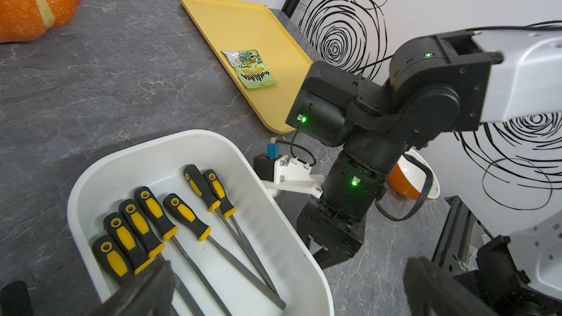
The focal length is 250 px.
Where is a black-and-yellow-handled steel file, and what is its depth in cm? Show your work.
Position in the image: (175, 205)
Endpoints: (166, 197), (207, 236)
Span in pixels = √((207 - 166)² + (236 - 197)²) = 57 px
True span ≈ 6.2 cm
Depth = focal length · true span / span in pixels = 250 · 6.2 / 57 = 27.2 cm
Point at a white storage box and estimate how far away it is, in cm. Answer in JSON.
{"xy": [150, 163], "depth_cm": 27.1}
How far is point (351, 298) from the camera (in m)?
0.34
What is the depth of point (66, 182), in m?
0.25
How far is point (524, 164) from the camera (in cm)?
56.2
